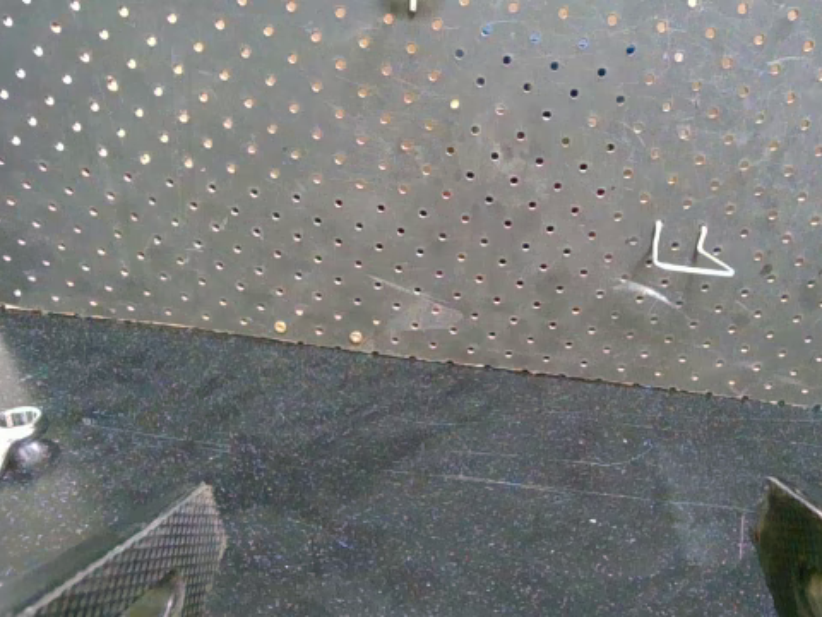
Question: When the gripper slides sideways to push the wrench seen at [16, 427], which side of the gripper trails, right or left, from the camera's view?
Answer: Right

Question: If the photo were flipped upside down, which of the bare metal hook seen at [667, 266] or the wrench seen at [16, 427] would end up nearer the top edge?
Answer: The wrench

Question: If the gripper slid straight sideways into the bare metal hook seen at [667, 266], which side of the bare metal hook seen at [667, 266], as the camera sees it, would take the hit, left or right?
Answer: Left

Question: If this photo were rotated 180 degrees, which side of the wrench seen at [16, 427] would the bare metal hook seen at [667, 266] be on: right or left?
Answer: Left

